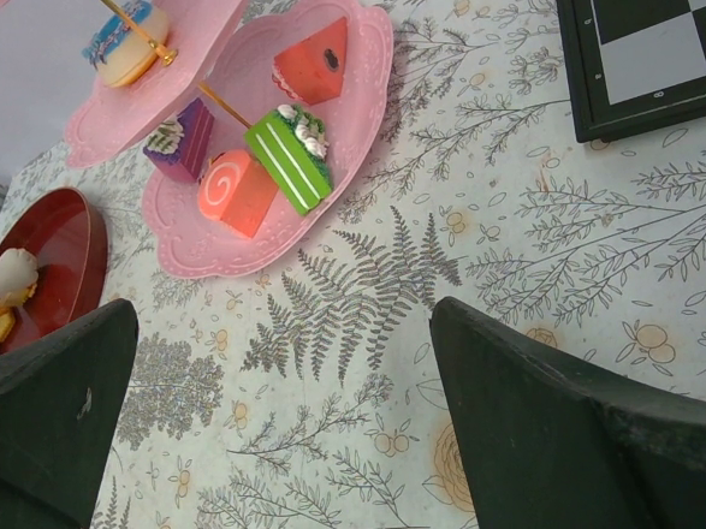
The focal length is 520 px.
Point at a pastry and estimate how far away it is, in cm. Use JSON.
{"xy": [177, 143], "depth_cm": 45.1}
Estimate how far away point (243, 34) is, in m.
0.492
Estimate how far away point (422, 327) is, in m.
0.274
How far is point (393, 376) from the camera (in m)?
0.274
